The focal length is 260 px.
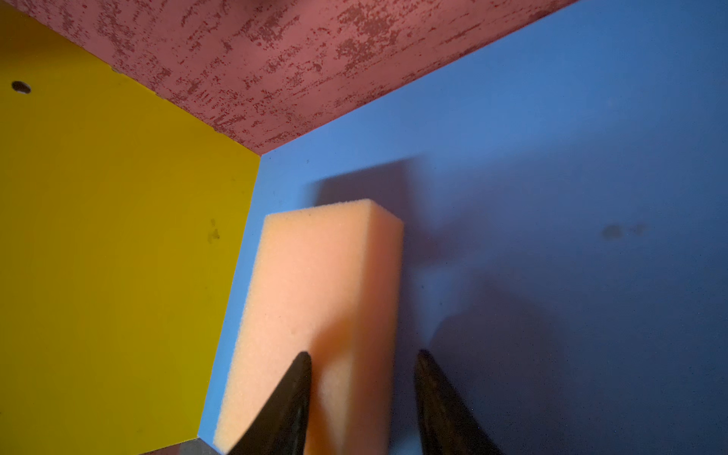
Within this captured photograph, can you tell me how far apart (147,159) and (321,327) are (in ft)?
0.515

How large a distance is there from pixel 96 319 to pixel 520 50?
0.245 m

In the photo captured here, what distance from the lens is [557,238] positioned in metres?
0.086

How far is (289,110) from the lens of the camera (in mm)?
364

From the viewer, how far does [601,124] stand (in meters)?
0.088

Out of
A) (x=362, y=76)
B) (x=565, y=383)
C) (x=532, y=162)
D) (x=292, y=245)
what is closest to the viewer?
(x=565, y=383)

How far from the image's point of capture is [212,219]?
0.628ft

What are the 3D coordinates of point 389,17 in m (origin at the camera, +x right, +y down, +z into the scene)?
(0.028, -0.174, 0.234)

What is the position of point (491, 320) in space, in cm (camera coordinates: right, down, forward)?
(4.7, 3.3, 9.0)

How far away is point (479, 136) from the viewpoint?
0.113m

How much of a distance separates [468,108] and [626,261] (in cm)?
8.0

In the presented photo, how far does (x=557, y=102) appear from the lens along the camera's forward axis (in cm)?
9.8

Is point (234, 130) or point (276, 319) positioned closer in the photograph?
point (276, 319)

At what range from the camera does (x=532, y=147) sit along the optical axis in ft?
0.324

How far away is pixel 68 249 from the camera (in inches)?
5.18

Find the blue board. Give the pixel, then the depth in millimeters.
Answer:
[551,137], 96 millimeters

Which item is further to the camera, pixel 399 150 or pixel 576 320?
pixel 399 150

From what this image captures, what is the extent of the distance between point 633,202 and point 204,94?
0.431m
